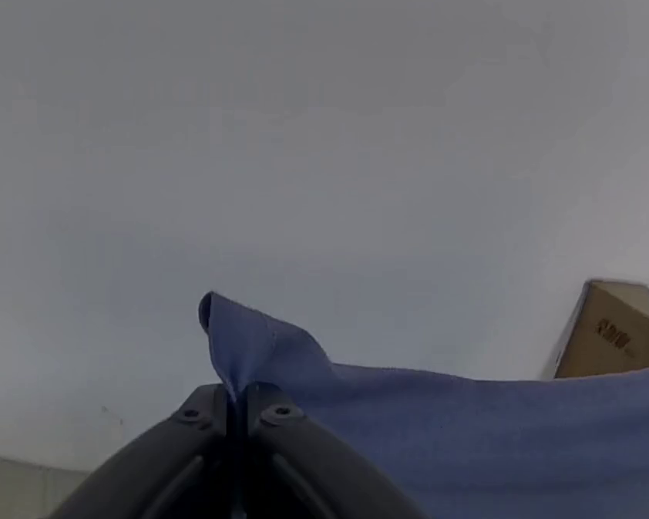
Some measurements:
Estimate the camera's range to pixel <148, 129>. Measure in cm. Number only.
56.1
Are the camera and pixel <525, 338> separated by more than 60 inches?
no
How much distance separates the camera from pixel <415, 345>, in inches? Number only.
30.9
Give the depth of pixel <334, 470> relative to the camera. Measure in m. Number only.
0.078
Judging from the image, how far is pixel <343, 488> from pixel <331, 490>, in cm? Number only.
0.2
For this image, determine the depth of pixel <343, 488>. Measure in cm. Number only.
7.4
